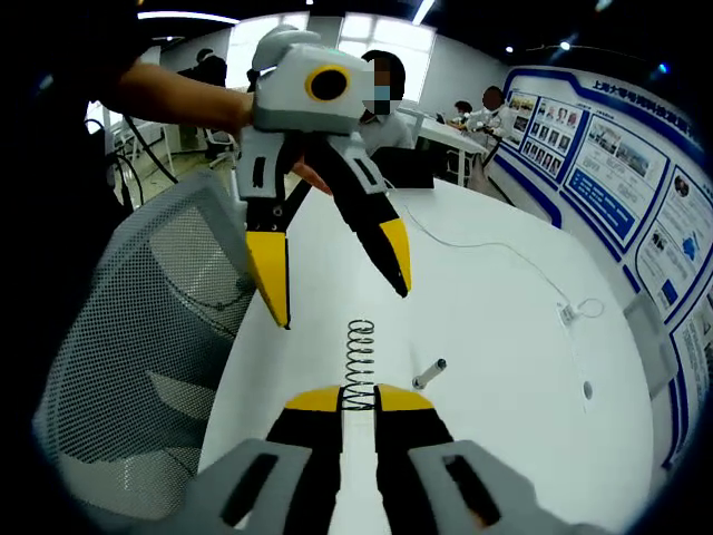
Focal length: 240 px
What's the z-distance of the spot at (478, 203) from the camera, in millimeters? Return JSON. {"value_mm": 647}
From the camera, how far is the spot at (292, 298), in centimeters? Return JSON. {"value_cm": 29.6}
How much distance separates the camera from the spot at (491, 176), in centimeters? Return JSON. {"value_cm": 350.3}
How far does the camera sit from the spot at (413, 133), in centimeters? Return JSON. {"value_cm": 119.9}
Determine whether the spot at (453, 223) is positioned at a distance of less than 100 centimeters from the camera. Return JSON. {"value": true}
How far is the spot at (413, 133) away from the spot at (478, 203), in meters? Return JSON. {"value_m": 0.839}
